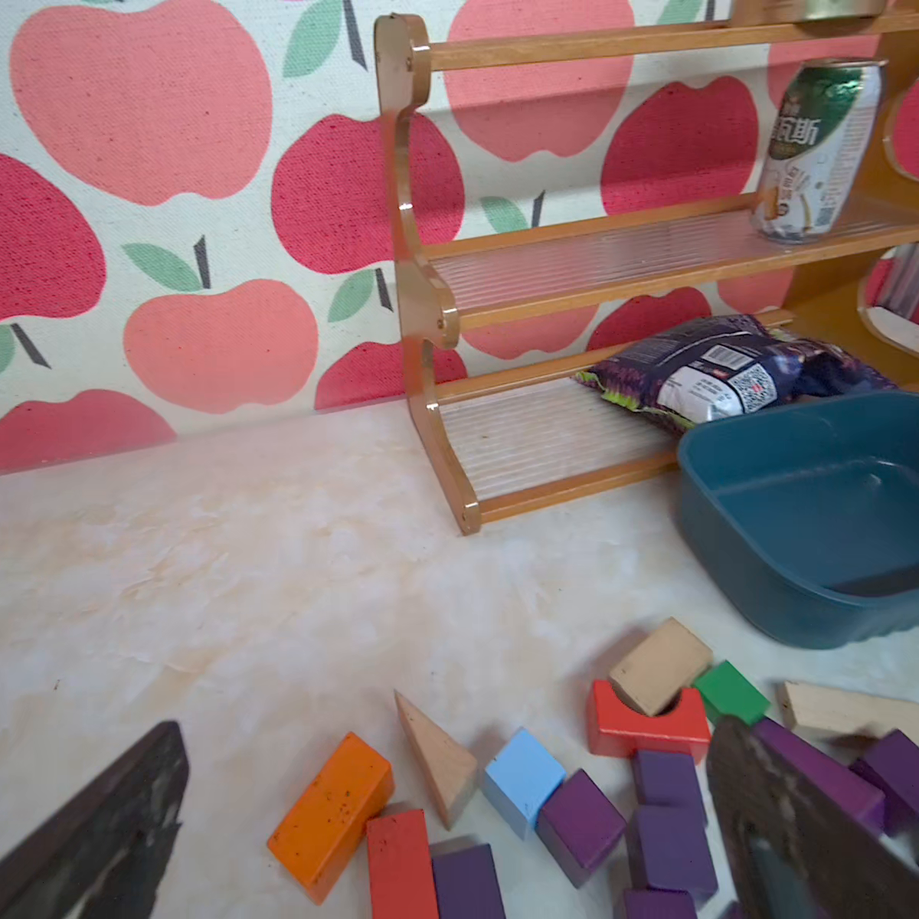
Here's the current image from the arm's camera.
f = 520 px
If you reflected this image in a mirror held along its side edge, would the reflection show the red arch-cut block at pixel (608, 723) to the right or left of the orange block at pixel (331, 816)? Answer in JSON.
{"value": "left"}

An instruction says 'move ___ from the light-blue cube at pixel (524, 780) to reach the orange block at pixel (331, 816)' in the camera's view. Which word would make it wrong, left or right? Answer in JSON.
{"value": "right"}

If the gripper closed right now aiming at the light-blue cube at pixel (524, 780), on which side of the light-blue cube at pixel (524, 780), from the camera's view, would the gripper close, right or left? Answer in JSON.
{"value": "left"}

